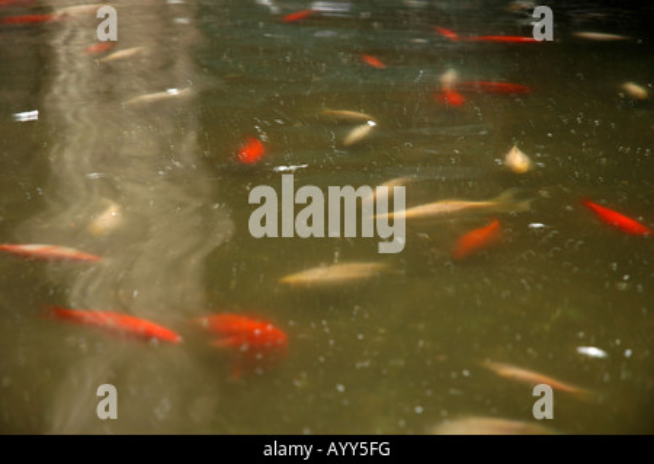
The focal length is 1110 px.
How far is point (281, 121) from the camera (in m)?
1.640
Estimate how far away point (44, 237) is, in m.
1.295
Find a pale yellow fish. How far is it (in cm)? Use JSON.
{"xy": [462, 207], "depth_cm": 137.1}
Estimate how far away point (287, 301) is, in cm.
119.8
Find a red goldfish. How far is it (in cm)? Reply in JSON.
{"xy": [118, 323], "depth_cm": 115.7}
